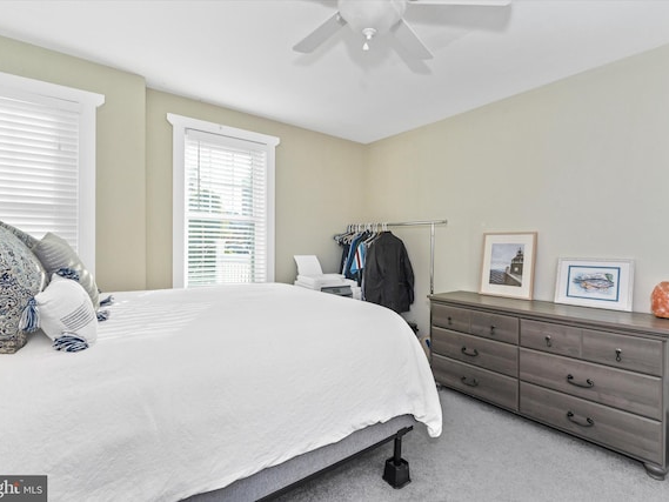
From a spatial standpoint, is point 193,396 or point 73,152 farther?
point 73,152

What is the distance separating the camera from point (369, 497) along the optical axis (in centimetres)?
164

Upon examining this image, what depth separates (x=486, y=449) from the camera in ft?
6.72

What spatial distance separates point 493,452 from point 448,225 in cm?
205

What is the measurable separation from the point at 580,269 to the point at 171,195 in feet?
11.1

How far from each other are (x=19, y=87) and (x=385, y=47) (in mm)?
2443

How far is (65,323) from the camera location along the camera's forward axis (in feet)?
3.81

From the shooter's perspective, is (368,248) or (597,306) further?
(368,248)

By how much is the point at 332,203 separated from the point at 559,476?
318 centimetres

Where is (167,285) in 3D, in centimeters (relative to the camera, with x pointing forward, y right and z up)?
(303, -147, -30)

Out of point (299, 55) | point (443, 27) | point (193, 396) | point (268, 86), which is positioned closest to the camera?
point (193, 396)

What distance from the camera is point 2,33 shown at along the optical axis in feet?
7.30

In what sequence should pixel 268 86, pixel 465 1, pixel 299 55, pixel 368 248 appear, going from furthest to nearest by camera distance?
pixel 368 248, pixel 268 86, pixel 299 55, pixel 465 1

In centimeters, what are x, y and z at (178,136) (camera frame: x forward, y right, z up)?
(305, -138, 101)

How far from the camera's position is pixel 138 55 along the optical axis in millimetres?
2430

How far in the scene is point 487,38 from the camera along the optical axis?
6.91 ft

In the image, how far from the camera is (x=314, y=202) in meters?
3.97

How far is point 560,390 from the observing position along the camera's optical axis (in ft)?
7.03

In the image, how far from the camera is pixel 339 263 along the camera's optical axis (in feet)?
13.8

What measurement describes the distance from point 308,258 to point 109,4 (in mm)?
2575

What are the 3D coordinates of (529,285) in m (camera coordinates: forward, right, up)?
(2.73, 1.59, -0.28)

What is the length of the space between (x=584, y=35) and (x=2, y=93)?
12.2 feet

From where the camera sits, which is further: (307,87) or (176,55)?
(307,87)
